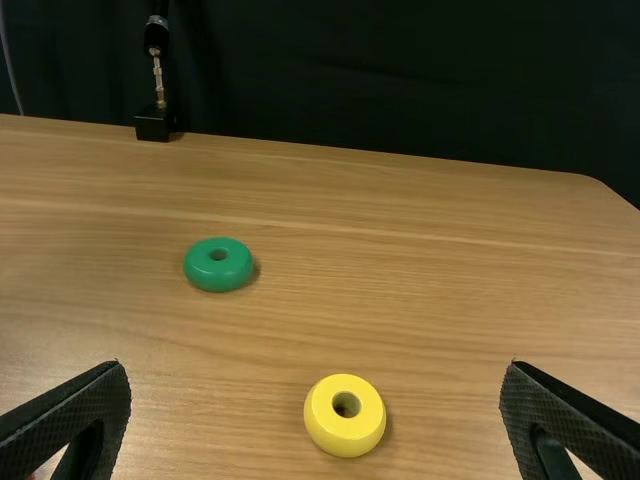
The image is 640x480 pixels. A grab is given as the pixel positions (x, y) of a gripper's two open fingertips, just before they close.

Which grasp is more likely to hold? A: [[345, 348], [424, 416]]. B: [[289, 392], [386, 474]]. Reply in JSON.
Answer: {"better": "B", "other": "misses"}

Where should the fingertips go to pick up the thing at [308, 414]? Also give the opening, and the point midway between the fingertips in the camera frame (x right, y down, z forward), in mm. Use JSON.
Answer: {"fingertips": [[287, 403], [399, 441]], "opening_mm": 70, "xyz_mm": [17, 110, 234]}

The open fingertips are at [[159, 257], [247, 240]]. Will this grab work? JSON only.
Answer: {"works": false, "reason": "slips"}

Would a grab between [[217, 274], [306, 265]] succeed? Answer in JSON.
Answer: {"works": false, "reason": "finger_hits_object"}

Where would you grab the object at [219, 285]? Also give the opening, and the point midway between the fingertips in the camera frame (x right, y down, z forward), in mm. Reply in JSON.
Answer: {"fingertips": [[172, 273], [265, 267]], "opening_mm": 79, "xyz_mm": [-81, 25, 336]}

